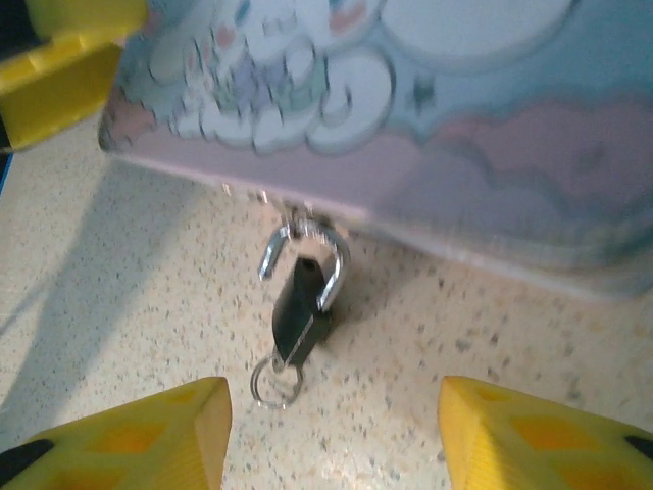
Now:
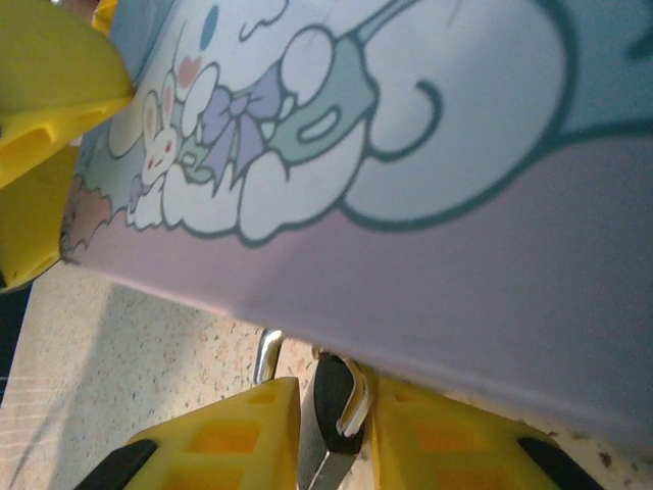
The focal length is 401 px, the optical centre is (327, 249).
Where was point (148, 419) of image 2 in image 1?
[131, 292]
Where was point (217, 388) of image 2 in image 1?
[196, 263]
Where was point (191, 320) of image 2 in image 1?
[176, 213]
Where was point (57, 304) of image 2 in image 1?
[35, 203]
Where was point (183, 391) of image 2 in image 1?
[165, 268]
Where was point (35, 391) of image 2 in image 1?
[9, 280]
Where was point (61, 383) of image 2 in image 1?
[40, 271]
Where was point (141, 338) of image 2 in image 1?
[127, 229]
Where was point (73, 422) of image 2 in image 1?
[54, 301]
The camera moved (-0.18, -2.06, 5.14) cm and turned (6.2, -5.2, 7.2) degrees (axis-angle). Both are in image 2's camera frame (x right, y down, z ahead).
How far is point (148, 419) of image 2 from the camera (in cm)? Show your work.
In image 1: (131, 292)
Lens distortion: small
Without the rotation = (131, 292) rotated by (-6.2, 5.2, -7.2) degrees = (180, 356)
Disparity in y = 356 - 419 = -63 px
Pixels from centre = 356 - 249 = 107 px
Depth = (focal length · move down - pixels from centre · move ahead) / disparity = (401 · (-2.06) - 107 · 5.14) / (-63) = (-826.06 - 549.98) / (-63) = -1376.04 / (-63) = 21.8 cm
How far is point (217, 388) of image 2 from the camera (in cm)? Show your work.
In image 1: (196, 263)
Lens distortion: small
Without the rotation = (196, 263) rotated by (-6.2, 5.2, -7.2) degrees = (239, 320)
Disparity in y = 320 - 388 = -68 px
Pixels from centre = 320 - 249 = 71 px
Depth = (focal length · move down - pixels from centre · move ahead) / disparity = (401 · (-2.06) - 71 · 5.14) / (-68) = (-826.06 - 364.94) / (-68) = -1191 / (-68) = 17.5 cm
